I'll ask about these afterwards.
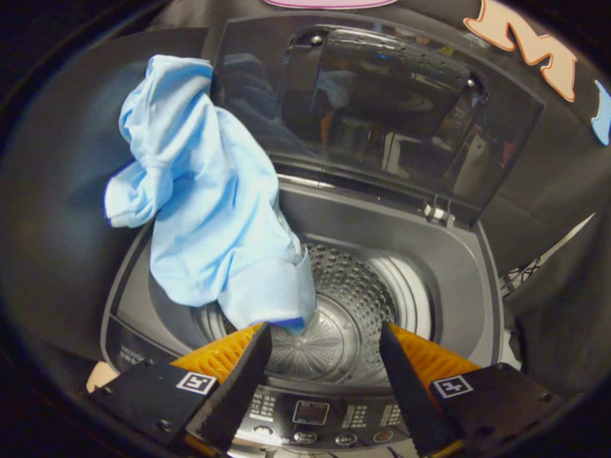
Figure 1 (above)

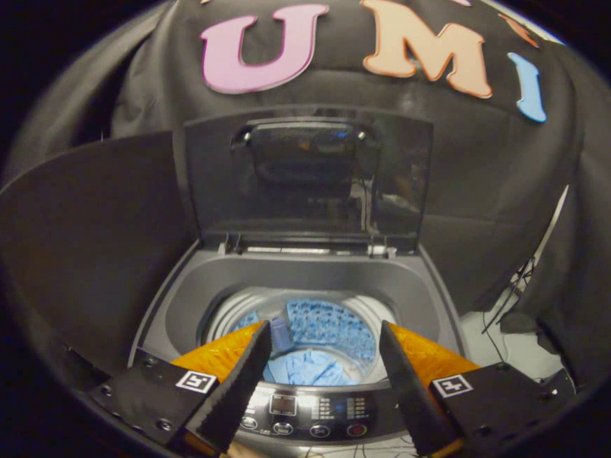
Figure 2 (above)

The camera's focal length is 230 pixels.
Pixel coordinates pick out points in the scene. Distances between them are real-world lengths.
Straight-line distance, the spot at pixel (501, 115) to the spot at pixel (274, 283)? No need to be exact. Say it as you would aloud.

sixty-six centimetres

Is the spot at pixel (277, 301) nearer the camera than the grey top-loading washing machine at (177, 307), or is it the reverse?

the grey top-loading washing machine at (177, 307)

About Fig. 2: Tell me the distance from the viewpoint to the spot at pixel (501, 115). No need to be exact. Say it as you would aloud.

thirty-three centimetres

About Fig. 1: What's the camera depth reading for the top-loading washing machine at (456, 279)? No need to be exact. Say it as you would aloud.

twenty-two centimetres

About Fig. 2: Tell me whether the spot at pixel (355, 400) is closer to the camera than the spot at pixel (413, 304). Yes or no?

yes

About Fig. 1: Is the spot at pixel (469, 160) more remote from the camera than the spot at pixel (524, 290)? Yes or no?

no

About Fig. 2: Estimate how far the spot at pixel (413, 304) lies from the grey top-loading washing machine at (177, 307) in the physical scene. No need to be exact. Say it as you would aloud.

thirty-one centimetres

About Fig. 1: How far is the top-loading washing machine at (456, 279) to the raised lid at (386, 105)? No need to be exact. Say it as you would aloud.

twenty-three centimetres

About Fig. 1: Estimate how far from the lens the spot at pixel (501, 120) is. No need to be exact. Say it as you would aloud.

fourteen centimetres

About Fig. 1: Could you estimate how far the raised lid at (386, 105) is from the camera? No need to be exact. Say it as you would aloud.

seventeen centimetres

